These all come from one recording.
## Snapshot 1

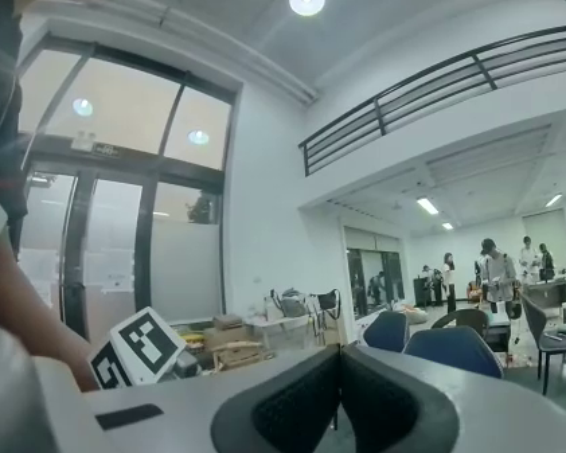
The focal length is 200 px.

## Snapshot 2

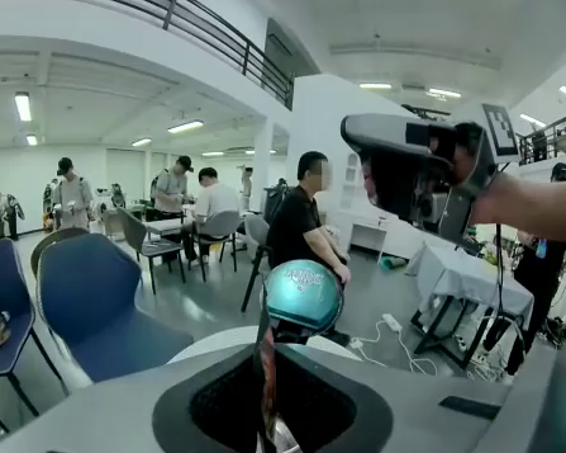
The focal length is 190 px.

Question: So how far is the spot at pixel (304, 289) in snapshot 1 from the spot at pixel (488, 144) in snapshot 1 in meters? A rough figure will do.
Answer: 3.8

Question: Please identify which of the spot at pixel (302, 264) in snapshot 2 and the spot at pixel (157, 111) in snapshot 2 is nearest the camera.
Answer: spot at pixel (302, 264) in snapshot 2

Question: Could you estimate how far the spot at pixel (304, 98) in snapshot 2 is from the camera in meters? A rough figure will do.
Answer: 4.4

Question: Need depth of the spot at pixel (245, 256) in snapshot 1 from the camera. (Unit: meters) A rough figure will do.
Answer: 3.0

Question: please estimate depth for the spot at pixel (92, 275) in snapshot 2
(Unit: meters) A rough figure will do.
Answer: 0.6

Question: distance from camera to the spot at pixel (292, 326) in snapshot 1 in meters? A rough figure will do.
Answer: 2.7

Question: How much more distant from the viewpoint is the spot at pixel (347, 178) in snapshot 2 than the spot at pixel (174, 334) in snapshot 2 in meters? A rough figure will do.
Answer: 3.3

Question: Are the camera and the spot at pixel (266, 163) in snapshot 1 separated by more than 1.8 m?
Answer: Yes

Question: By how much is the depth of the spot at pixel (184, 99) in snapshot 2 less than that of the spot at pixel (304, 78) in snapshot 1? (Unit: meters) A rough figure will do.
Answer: 0.8

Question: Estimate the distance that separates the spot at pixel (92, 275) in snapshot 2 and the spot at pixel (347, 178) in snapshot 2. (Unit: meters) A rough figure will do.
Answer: 4.3

